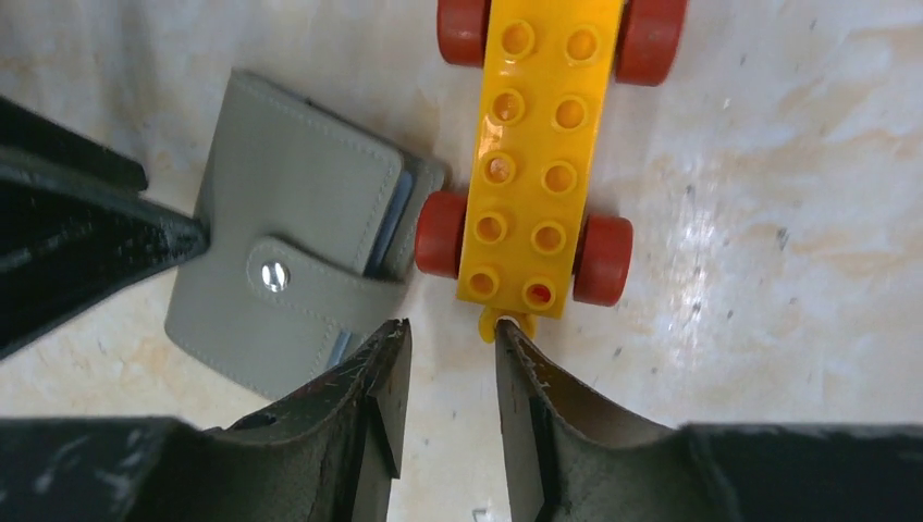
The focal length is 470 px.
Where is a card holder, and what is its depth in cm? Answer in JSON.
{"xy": [273, 293], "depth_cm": 15.7}
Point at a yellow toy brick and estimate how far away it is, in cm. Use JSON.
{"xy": [549, 37], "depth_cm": 11.6}
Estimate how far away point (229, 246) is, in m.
0.16
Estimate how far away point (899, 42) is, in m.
0.12
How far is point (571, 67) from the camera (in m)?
0.12
